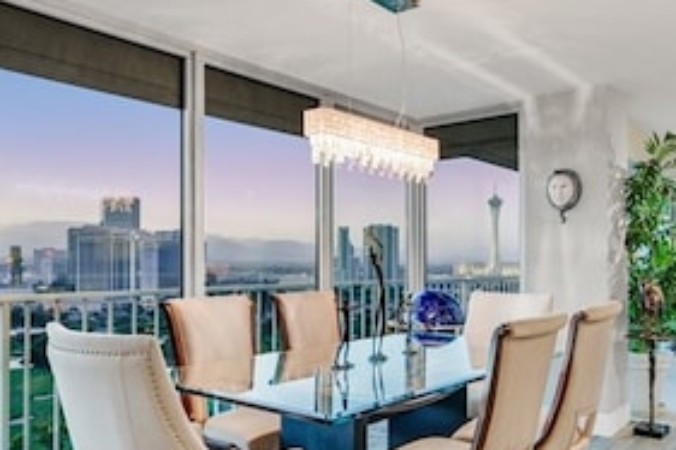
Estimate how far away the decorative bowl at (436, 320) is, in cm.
356.8
